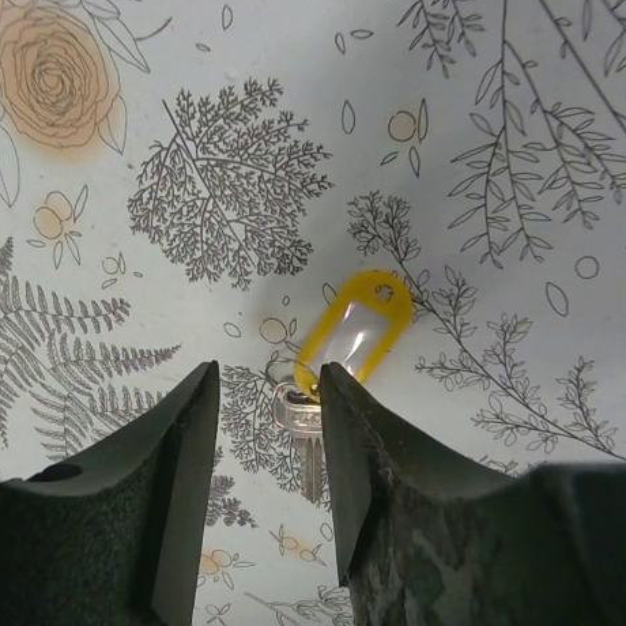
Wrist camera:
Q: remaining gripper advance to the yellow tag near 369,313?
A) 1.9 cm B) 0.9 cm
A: A)
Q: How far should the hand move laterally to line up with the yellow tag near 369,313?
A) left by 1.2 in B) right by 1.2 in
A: B)
